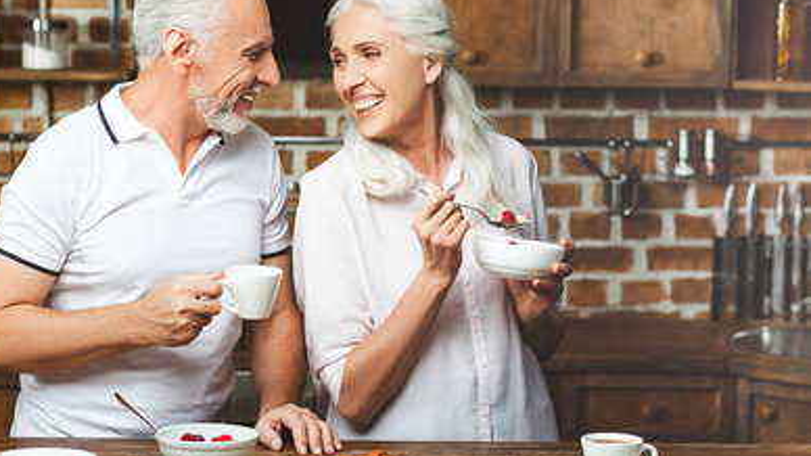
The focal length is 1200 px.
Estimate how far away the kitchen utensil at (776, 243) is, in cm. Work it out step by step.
Edge pixels: (780, 184), (775, 318)
True size ~ 38.6 cm
Apparent size = sqrt((780 - 775)**2 + (318 - 184)**2) = 134 px
Distance = focal length * true size / apparent size = 1200 * 38.6 / 134 = 345.7 cm
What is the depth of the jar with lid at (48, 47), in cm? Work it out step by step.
Edge pixels: (45, 18), (45, 70)
True size ~ 14.6 cm
Apparent size = 70 - 18 = 52 px
Distance = focal length * true size / apparent size = 1200 * 14.6 / 52 = 336.9 cm
